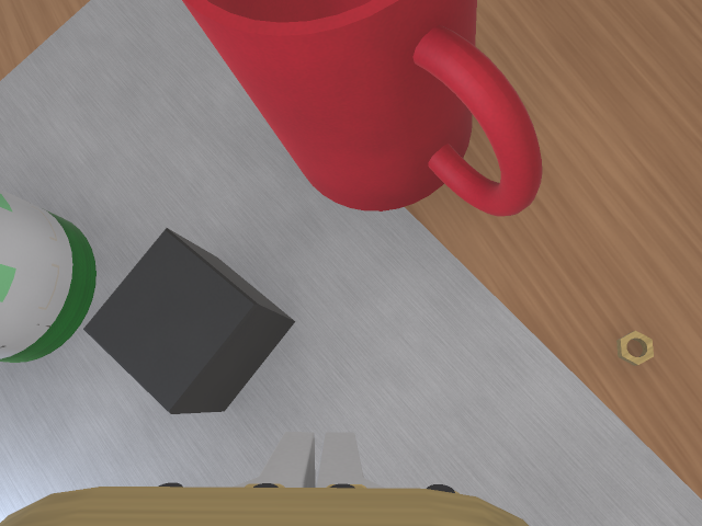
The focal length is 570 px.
The nut: left or right of the hand?
[A] right [B] left
Answer: A
Is the cube left or right of the robot hand?
[A] left [B] right
Answer: A
In this image, is the surface at [127, 326] less than 4 cm from the tips of the fingers?
[A] Yes [B] No
Answer: B
What's the approach distance from the fingertips to the nut?
[A] 7 cm [B] 15 cm
Answer: A
